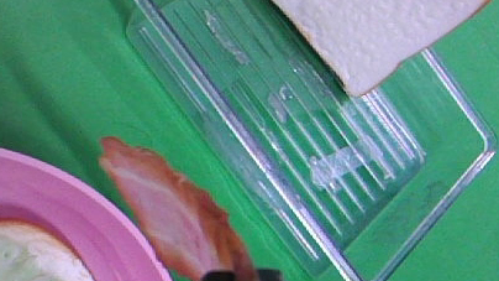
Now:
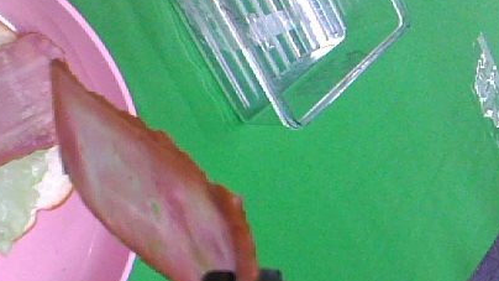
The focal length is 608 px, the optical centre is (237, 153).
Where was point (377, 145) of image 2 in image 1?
[482, 278]
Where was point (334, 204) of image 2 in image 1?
out of view
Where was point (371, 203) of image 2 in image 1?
out of view
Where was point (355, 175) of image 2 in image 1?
out of view
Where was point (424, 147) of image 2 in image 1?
out of view
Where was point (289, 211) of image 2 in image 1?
out of view
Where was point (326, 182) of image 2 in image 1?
out of view
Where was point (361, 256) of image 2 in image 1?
out of view
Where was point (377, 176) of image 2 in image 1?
out of view
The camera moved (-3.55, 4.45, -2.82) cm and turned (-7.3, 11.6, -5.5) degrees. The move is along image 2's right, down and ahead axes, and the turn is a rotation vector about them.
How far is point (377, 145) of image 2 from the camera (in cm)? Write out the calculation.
Same point in image 1: (482, 278)
Lens distortion: small
Corrected for the turn = (482, 278) rotated by (7.3, -11.6, 5.5) degrees = (337, 210)
Disparity in y = 210 - 145 = 65 px
Pixels from centre = 210 - 153 = 57 px
Depth = (focal length × move down - pixels from centre × move ahead) / disparity = (608 × 4.45 - 57 × (-2.82)) / 65 = (2705.6 - (-160.74)) / 65 = 2866.34 / 65 = 44.1 cm
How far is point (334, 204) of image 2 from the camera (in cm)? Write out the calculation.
Same point in image 1: out of view, so can't triangulate
Estimated depth ≈ 41.8 cm
